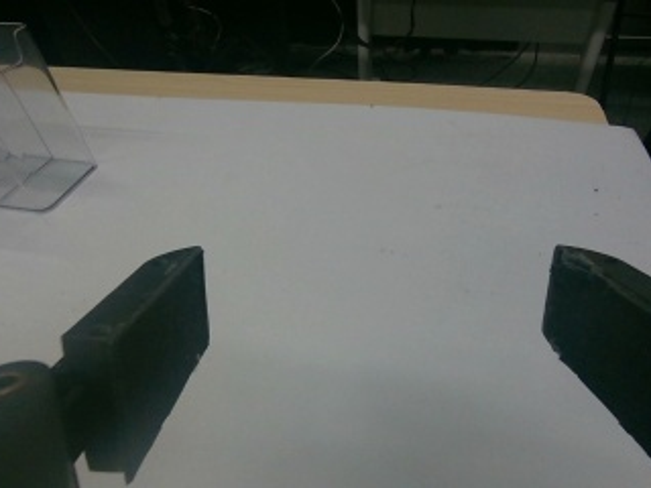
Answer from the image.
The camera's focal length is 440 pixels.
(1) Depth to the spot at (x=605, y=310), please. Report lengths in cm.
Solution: 8.0 cm or so.
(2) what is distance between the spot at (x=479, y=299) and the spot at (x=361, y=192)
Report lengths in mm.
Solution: 105 mm or so.
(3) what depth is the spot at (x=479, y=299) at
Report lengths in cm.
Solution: It's roughly 21.8 cm from the lens.
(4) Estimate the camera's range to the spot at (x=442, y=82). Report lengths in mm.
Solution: About 1763 mm from the camera.
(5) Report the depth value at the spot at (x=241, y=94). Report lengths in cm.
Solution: Approximately 45.1 cm.
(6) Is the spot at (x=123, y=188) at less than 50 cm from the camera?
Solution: Yes.
